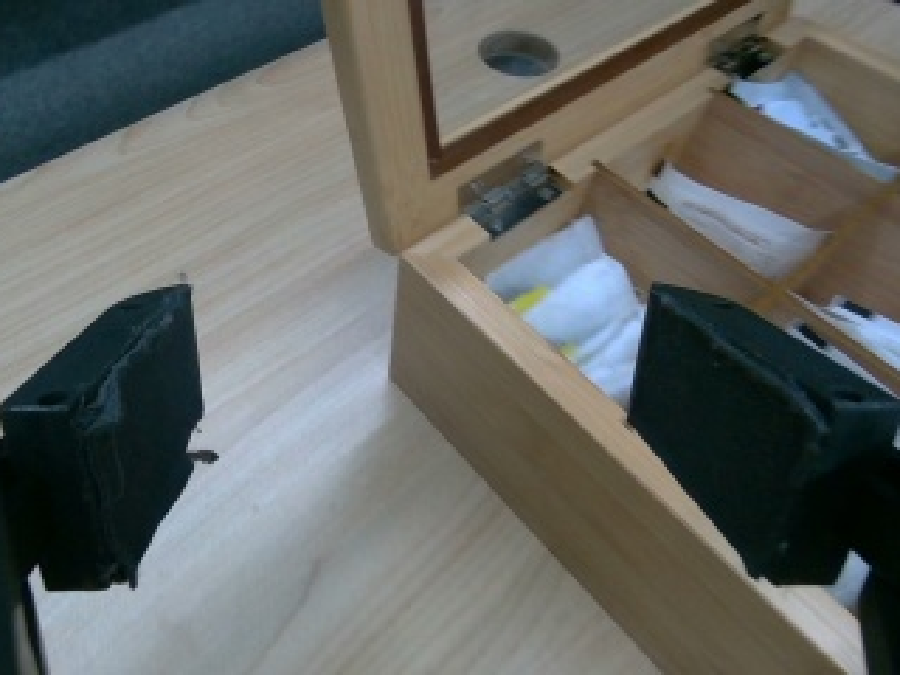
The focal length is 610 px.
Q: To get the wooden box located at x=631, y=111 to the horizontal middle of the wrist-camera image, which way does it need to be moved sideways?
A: left
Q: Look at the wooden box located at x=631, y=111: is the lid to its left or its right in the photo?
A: left
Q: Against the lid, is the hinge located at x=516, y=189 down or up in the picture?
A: down
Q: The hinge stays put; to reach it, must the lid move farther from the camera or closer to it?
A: closer
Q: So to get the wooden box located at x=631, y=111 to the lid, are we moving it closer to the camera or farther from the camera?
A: farther
